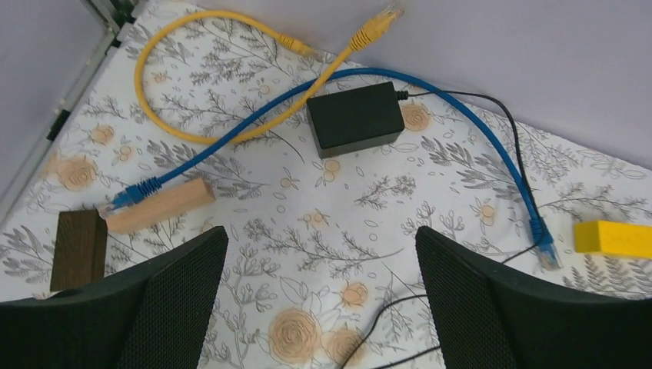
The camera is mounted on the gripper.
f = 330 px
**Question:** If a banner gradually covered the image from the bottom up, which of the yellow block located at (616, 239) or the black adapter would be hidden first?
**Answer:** the yellow block

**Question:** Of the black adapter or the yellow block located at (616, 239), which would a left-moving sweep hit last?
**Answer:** the black adapter

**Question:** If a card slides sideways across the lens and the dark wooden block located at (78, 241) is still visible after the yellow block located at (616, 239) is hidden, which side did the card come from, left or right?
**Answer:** right

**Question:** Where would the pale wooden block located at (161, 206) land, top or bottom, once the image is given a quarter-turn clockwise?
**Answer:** top

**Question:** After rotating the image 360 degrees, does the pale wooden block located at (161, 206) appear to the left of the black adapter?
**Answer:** yes

